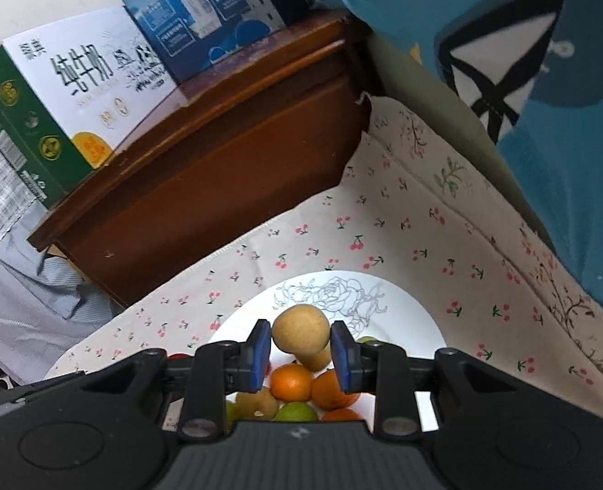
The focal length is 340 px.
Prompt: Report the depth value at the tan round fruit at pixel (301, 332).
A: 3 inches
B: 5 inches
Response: B

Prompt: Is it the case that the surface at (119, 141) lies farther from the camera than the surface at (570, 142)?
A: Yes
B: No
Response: A

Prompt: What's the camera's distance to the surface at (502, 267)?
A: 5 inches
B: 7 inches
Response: B

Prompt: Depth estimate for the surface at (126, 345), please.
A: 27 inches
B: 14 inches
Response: B

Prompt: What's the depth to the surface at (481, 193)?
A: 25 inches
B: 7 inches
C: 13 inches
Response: B

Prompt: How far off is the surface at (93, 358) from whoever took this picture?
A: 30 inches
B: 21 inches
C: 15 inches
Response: C

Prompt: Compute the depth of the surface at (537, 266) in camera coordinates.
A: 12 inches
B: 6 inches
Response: B

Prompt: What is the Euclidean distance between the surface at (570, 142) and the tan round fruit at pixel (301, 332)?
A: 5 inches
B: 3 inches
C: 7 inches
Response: A

